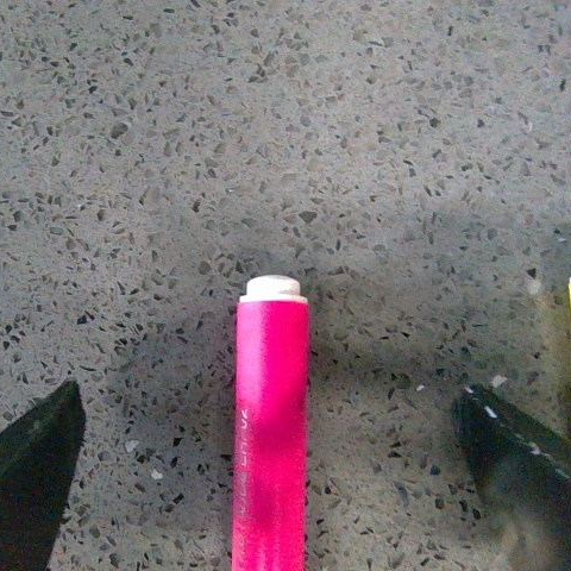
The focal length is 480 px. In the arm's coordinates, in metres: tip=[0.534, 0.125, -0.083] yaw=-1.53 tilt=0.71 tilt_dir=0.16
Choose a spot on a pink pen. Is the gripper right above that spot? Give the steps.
Pink pen: at (273, 416)
Going straight down, the gripper lands at: (260, 397)
Gap right in the picture ~ 0.003 m
Gap up in the picture ~ -0.004 m
Picture right, in the arm's axes = (cos(yaw), sin(yaw)) = (cos(-1.53), sin(-1.53)) = (0.041, -0.999)
Picture up, in the arm's axes = (-sin(yaw), cos(yaw)) = (0.999, 0.041)
Move = gap right * picture right + gap up * picture up = 0.003 * (0.041, -0.999) + (-0.004) * (0.999, 0.041) = (-0.004, -0.003) m
Goal = tip + move = (0.534, 0.125) + (-0.004, -0.003) = (0.530, 0.122) m
Distance to move = sqrt((-0.004)**2 + (-0.003)**2) = 0.005 m
Lined up (within 0.02 m)? 0.005 < 0.02, so yes
